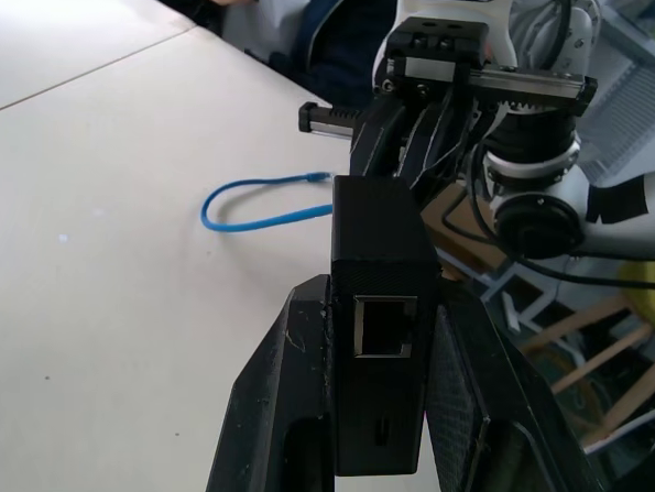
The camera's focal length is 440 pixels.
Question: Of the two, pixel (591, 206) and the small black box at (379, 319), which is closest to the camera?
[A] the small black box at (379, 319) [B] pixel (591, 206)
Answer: A

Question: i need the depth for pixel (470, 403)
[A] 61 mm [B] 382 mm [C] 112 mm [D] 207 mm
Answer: A

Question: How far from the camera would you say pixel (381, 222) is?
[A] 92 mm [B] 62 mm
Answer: A

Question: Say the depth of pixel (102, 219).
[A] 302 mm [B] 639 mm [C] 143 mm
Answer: A

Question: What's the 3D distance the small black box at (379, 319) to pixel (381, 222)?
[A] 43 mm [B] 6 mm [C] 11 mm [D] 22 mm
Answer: D

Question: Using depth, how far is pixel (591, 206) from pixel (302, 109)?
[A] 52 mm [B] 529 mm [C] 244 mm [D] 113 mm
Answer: C

